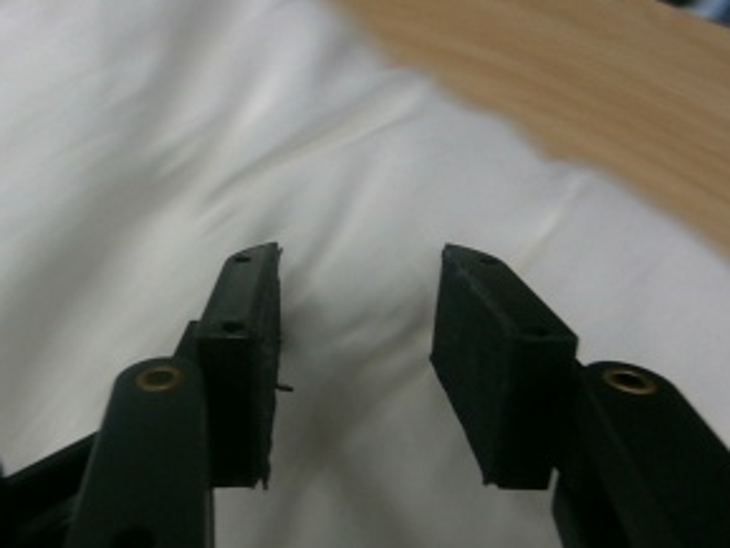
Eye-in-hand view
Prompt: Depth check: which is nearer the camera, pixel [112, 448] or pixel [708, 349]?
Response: pixel [112, 448]

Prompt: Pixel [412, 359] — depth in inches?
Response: 7.0 inches

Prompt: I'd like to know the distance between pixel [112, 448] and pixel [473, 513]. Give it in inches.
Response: 4.5 inches

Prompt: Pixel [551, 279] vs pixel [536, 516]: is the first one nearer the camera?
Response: nope

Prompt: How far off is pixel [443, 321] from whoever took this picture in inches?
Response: 5.1 inches

